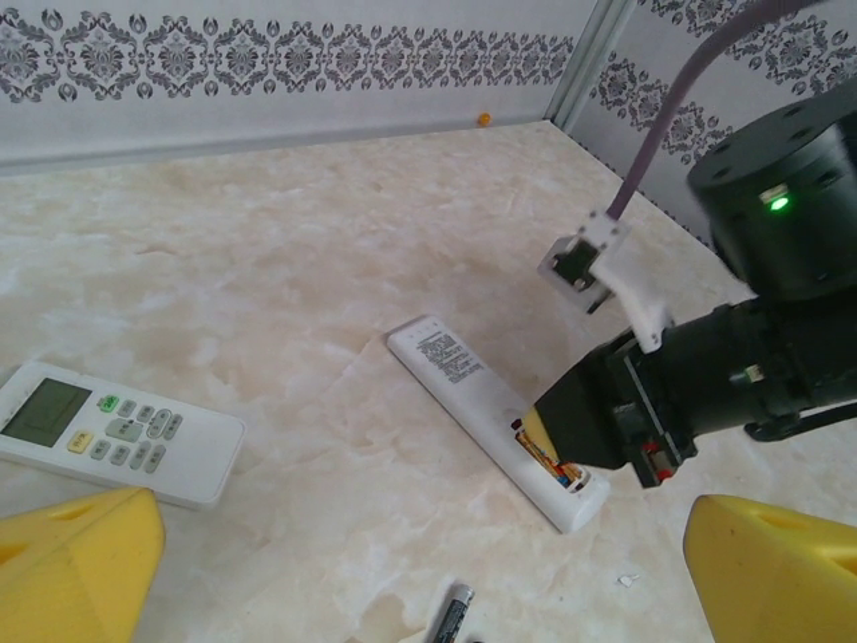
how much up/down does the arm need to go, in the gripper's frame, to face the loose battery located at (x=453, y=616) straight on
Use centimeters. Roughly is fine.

19 down

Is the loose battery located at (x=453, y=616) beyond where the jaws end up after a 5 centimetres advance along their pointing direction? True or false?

True

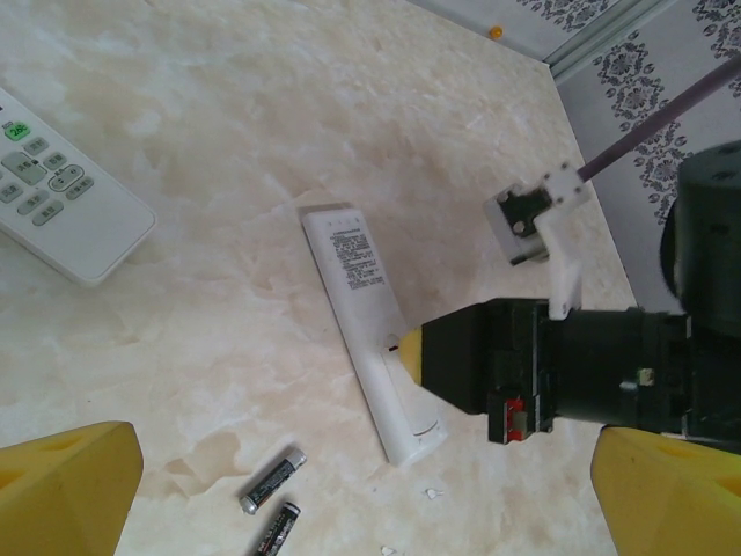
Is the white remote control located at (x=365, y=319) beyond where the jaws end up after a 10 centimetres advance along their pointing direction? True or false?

True

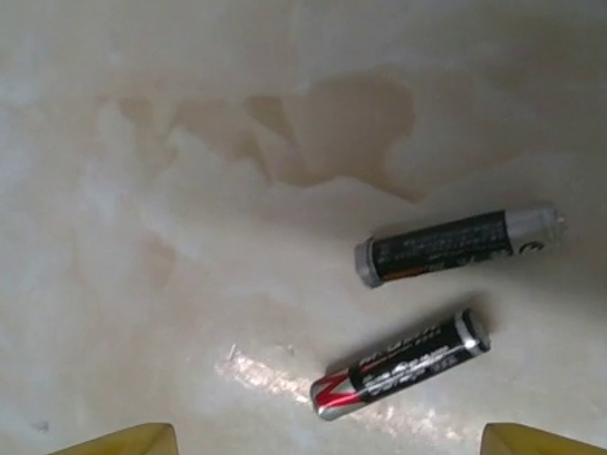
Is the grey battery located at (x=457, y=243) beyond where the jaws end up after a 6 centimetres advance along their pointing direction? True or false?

False

